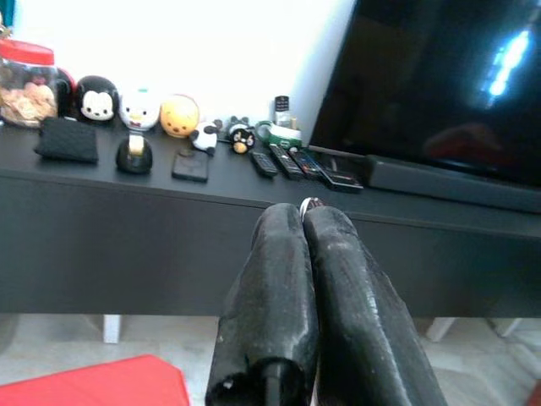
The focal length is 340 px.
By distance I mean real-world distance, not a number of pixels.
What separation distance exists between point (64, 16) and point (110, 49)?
0.111 m

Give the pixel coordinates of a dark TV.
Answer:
(439, 85)

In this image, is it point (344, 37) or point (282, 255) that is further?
point (344, 37)

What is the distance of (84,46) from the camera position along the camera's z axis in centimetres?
83.7

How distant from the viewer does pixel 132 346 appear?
0.955 metres

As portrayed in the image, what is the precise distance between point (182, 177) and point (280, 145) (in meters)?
0.371

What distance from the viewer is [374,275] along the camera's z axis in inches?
2.44

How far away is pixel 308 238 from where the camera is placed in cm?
7.7

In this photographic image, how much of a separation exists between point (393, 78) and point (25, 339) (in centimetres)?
117.4

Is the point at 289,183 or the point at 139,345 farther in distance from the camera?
the point at 139,345

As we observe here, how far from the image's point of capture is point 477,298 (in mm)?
1000

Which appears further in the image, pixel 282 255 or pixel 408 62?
pixel 408 62

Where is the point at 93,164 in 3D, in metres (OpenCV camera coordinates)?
(-0.333, -0.066, 0.649)

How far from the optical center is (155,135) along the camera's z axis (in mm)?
858

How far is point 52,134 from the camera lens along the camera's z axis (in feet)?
2.080

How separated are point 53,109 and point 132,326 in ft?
2.103

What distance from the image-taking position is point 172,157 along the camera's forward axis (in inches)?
30.15

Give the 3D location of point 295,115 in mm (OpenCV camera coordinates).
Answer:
(88, -264, 1074)
